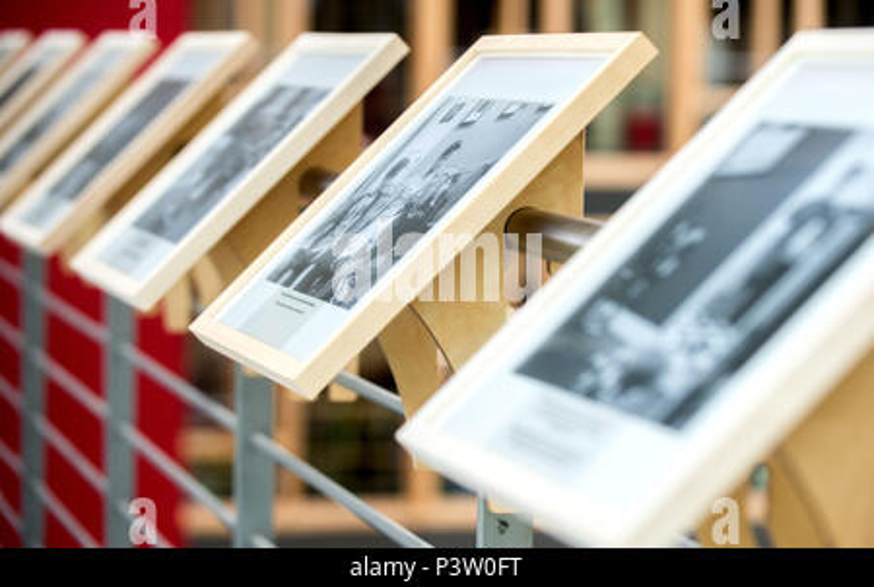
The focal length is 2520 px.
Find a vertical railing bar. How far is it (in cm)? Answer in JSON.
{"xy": [32, 397], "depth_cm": 439.8}
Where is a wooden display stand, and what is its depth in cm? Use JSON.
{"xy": [472, 317], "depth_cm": 198.2}
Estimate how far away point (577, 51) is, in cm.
199.5
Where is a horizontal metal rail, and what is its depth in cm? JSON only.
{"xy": [338, 494], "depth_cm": 259.9}
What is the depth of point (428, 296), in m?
1.959
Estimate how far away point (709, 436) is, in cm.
148.6
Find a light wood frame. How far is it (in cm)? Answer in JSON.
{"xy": [459, 224], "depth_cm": 191.5}
